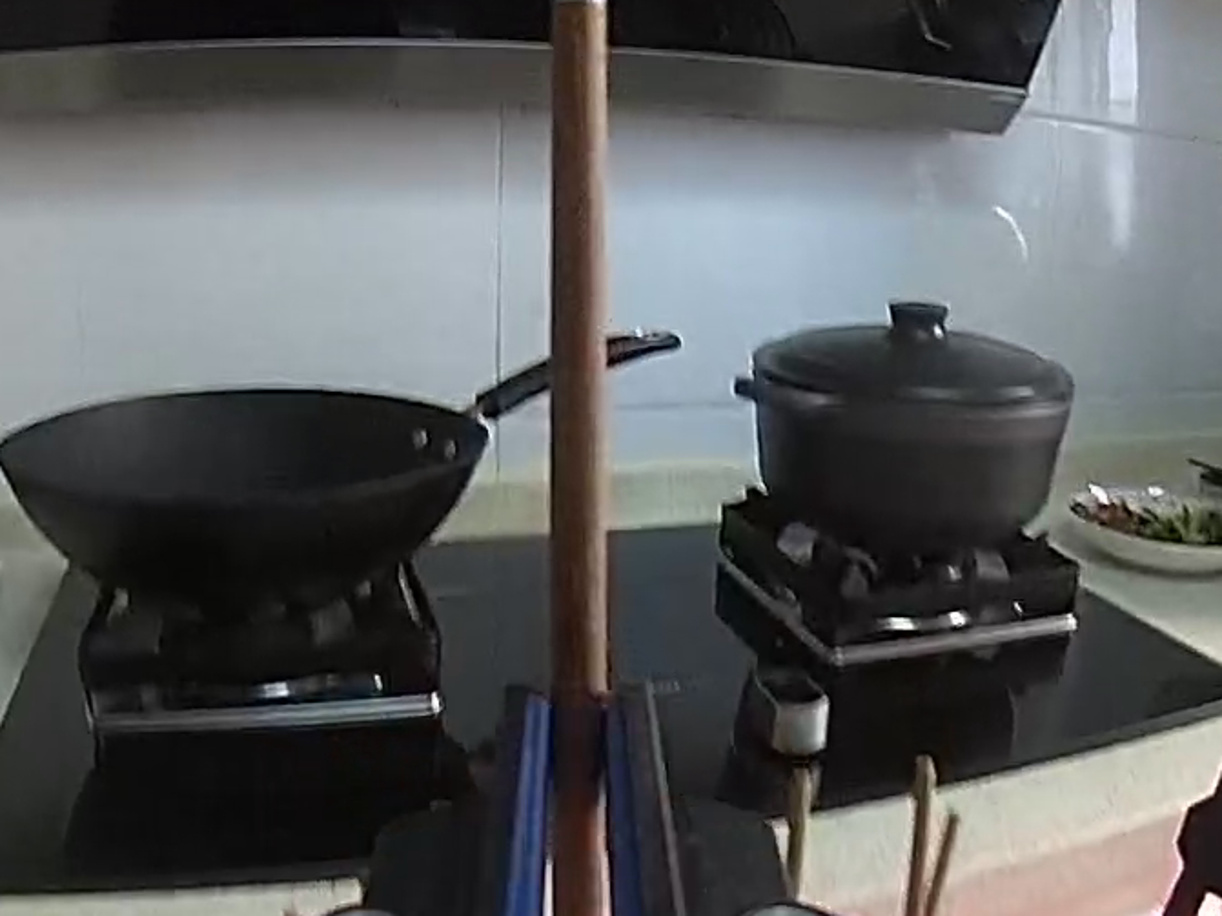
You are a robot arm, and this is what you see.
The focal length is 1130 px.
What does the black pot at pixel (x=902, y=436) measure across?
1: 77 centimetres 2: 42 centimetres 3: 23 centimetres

3: 23 centimetres

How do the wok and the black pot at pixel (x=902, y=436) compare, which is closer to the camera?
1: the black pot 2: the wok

2: the wok

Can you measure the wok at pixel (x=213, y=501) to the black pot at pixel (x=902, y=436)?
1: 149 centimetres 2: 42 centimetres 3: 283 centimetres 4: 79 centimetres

2: 42 centimetres

